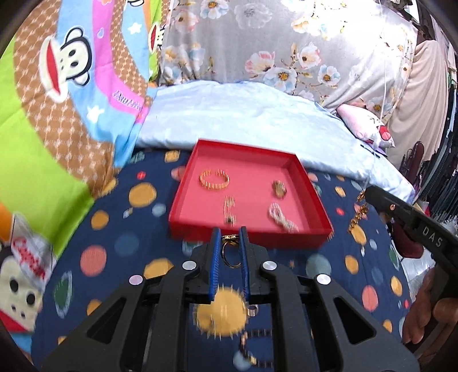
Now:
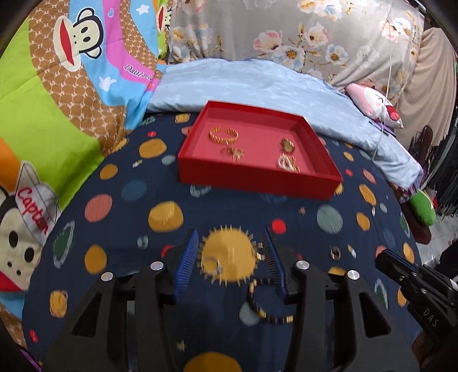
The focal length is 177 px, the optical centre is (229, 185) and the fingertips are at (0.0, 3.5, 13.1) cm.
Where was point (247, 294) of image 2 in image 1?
[239, 345]
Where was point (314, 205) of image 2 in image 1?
[304, 256]
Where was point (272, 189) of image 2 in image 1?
[263, 244]
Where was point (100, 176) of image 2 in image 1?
[91, 225]
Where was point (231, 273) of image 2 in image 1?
[224, 327]
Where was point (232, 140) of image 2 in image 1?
[223, 186]
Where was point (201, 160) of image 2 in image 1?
[192, 224]
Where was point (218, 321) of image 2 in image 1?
[214, 367]
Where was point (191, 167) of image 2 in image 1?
[182, 228]
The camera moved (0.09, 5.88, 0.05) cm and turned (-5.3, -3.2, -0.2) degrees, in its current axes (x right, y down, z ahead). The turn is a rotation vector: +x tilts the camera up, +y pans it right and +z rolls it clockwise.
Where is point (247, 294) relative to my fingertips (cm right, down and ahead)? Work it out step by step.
Same point in image 1: (239, 345)
Lens distortion: too large to triangulate
Depth by eye ~ 15.5 cm
Right of the camera ~ 1.9 cm
Down from the camera ~ 11.1 cm
Offset = (right, down, depth) - fingertips = (1.9, 11.1, 15.5) - (0.0, 3.5, 13.1) = (1.9, 7.6, 2.4) cm
If I closed now, would that point be between the fingertips? no
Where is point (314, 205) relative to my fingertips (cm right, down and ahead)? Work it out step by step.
Same point in image 1: (304, 256)
Lens distortion: too large to triangulate
Depth by eye ~ 24.7 cm
Right of the camera ~ 13.1 cm
Down from the camera ~ 3.1 cm
Offset = (right, down, depth) - fingertips = (13.1, 3.1, 24.7) - (0.0, 3.5, 13.1) = (13.1, -0.4, 11.6) cm
If I closed now, would that point be between the fingertips? no
